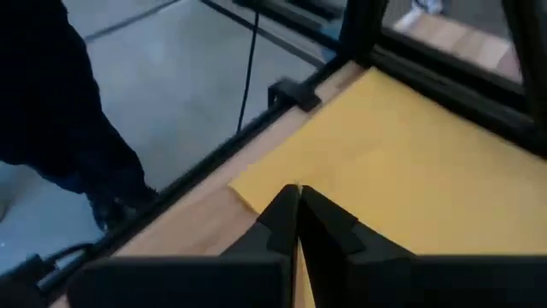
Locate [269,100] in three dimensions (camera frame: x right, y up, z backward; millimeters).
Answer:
(-5, 61, -318)

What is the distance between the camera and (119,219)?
3.424 ft

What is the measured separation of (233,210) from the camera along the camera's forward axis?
23.6cm

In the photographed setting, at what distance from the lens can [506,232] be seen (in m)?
0.226

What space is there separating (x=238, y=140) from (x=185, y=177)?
0.204 feet

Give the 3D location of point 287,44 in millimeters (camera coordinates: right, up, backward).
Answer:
(86, 685, -1731)

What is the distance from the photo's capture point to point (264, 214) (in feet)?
0.258

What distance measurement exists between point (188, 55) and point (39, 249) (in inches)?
46.90

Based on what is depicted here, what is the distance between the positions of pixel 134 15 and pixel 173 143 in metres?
1.226

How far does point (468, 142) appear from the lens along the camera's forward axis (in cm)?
28.0

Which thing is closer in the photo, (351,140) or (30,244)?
(351,140)

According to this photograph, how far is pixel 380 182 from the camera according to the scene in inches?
9.94

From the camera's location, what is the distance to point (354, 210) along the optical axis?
23.6 centimetres

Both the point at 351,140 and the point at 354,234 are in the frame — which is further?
the point at 351,140

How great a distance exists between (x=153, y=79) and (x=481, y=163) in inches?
62.03

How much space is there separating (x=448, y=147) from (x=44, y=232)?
4.384ft

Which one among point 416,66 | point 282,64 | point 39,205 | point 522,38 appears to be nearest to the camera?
point 522,38

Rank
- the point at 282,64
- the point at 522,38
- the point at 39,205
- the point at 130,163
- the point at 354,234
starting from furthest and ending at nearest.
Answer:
the point at 282,64
the point at 39,205
the point at 130,163
the point at 522,38
the point at 354,234

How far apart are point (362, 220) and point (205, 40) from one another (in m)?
1.766

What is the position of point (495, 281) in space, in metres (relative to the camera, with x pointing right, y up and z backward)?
(0.028, -0.016, -0.034)

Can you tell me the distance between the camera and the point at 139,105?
140.3 cm

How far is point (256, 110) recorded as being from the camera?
1.388 metres

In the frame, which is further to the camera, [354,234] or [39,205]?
[39,205]
